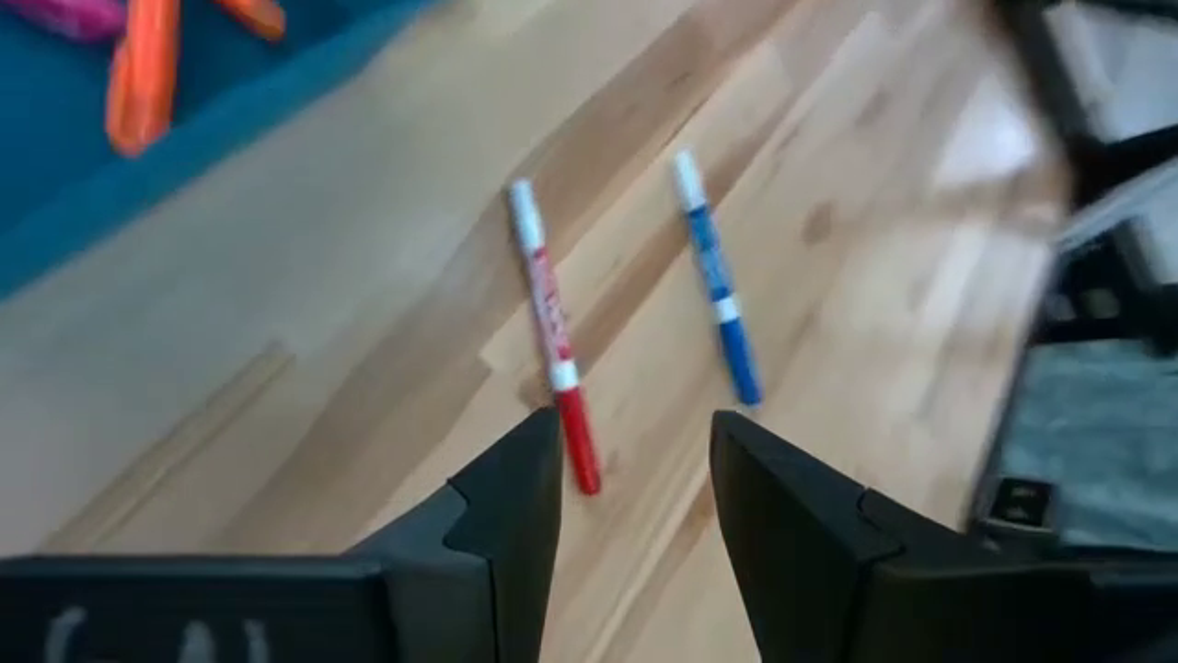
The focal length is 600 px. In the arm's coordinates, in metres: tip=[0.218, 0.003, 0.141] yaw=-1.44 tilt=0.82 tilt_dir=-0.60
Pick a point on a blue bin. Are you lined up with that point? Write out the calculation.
Blue bin: pixel (50, 164)
Going straight down, the gripper lands at: (400, 457)
Offset right in the image: about -0.111 m
Offset up in the image: about 0.082 m
Image right, in the arm's axes = (cos(yaw), sin(yaw)) = (cos(-1.44), sin(-1.44)) = (0.130, -0.991)
Image up, in the arm's axes = (-sin(yaw), cos(yaw)) = (0.991, 0.130)
Move = offset right * image right + offset up * image up = -0.111 * (0.130, -0.991) + 0.082 * (0.991, 0.130) = (0.067, 0.121) m
New position = tip + move = (0.218, 0.003) + (0.067, 0.121) = (0.285, 0.124) m
Distance to move = sqrt(0.067^2 + 0.121^2) = 0.138 m
Lined up (within 0.02 m)? 0.138 >= 0.02, so no
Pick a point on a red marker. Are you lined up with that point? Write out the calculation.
Red marker: pixel (529, 227)
Going straight down, the gripper lands at: (400, 457)
Offset right in the image: about 0.043 m
Offset up in the image: about 0.096 m
Image right, in the arm's axes = (cos(yaw), sin(yaw)) = (cos(-1.44), sin(-1.44)) = (0.130, -0.991)
Image up, in the arm's axes = (-sin(yaw), cos(yaw)) = (0.991, 0.130)
Move = offset right * image right + offset up * image up = 0.043 * (0.130, -0.991) + 0.096 * (0.991, 0.130) = (0.101, -0.030) m
New position = tip + move = (0.218, 0.003) + (0.101, -0.030) = (0.319, -0.027) m
Distance to move = sqrt(0.101^2 + (-0.030)^2) = 0.105 m
Lined up (within 0.02 m)? 0.105 >= 0.02, so no
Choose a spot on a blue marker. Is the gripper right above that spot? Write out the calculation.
Blue marker: pixel (705, 238)
Going straight down, the gripper lands at: (400, 457)
Offset right in the image: about 0.144 m
Offset up in the image: about 0.114 m
Image right, in the arm's axes = (cos(yaw), sin(yaw)) = (cos(-1.44), sin(-1.44)) = (0.130, -0.991)
Image up, in the arm's axes = (-sin(yaw), cos(yaw)) = (0.991, 0.130)
Move = offset right * image right + offset up * image up = 0.144 * (0.130, -0.991) + 0.114 * (0.991, 0.130) = (0.132, -0.128) m
New position = tip + move = (0.218, 0.003) + (0.132, -0.128) = (0.350, -0.125) m
Distance to move = sqrt(0.132^2 + (-0.128)^2) = 0.184 m
Lined up (within 0.02 m)? 0.184 >= 0.02, so no
